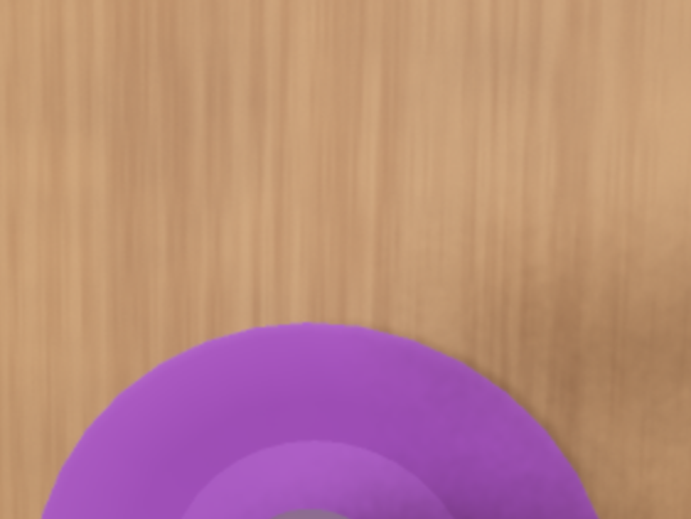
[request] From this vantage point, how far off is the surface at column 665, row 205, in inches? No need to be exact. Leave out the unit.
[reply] 11
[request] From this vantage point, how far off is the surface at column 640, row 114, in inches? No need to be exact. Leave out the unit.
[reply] 11
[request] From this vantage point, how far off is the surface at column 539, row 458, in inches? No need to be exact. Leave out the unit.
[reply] 10
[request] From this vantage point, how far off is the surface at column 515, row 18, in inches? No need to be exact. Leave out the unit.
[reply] 11
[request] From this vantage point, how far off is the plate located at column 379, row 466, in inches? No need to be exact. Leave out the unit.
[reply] 11
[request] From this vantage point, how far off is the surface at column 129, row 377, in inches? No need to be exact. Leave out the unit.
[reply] 12
